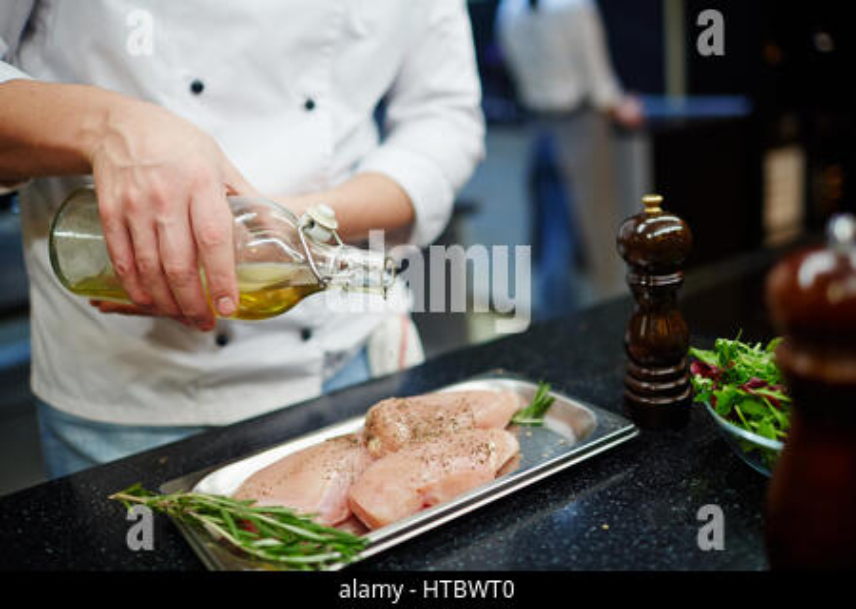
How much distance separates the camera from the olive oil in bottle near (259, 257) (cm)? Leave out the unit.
83.7
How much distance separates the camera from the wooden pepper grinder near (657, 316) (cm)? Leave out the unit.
87.7
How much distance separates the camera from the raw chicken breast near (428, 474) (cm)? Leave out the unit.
79.3
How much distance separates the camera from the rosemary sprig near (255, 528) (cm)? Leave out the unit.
77.1
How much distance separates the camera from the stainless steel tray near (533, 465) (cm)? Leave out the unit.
81.6
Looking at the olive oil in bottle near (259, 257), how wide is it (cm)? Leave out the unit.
8.5
